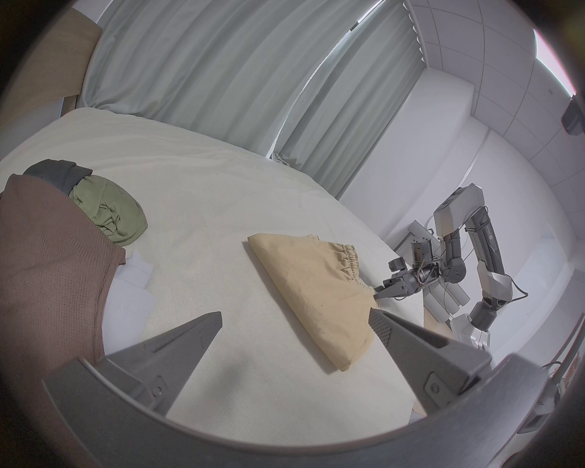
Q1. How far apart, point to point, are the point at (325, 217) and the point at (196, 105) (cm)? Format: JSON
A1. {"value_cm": 104.4}

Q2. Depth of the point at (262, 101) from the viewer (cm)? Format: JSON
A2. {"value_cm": 91.5}

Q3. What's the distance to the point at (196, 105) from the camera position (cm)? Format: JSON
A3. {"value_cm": 71.9}

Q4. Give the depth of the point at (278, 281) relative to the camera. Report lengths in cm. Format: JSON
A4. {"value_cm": 23.0}

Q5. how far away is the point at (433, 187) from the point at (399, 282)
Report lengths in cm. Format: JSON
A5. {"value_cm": 234.7}

